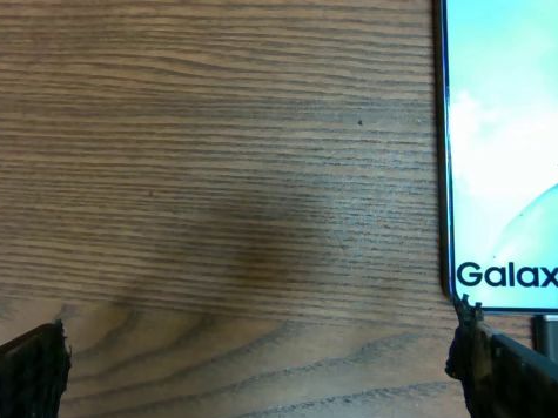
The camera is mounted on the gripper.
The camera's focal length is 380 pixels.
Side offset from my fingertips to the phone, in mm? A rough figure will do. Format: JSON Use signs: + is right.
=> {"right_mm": 107}
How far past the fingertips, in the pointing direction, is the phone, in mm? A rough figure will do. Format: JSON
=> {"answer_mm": 84}
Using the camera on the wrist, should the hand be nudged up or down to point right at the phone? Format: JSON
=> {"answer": "up"}
